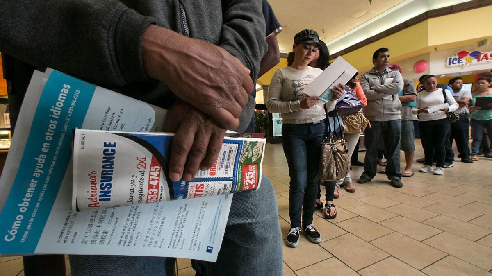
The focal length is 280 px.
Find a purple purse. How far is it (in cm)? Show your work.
Location: (349, 103)
Edge pixels: (344, 115), (353, 90)
Apparent size = sqrt((353 - 344)^2 + (115 - 90)^2) = 27 px
Actual size ≈ 23.4 cm
Distance from the camera = focal length * actual size / apparent size = 280 * 23.4 / 27 = 242.7 cm
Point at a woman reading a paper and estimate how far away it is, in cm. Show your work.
Location: (302, 132)
Edge pixels: (297, 243), (299, 32)
Apparent size = sqrt((299 - 297)^2 + (243 - 32)^2) = 211 px
Actual size ≈ 161.1 cm
Distance from the camera = focal length * actual size / apparent size = 280 * 161.1 / 211 = 213.8 cm
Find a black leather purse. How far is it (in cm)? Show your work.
Location: (450, 114)
Edge pixels: (442, 88), (455, 122)
Apparent size = sqrt((455 - 442)^2 + (122 - 88)^2) = 36 px
Actual size ≈ 51.4 cm
Distance from the camera = focal length * actual size / apparent size = 280 * 51.4 / 36 = 399.8 cm
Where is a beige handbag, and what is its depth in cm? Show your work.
Location: (333, 153)
Edge pixels: (325, 106), (334, 179)
Apparent size = sqrt((334 - 325)^2 + (179 - 106)^2) = 74 px
Actual size ≈ 54.8 cm
Distance from the camera = focal length * actual size / apparent size = 280 * 54.8 / 74 = 207.4 cm
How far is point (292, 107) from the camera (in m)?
2.082
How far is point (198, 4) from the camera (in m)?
0.871
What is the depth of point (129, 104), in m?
0.756
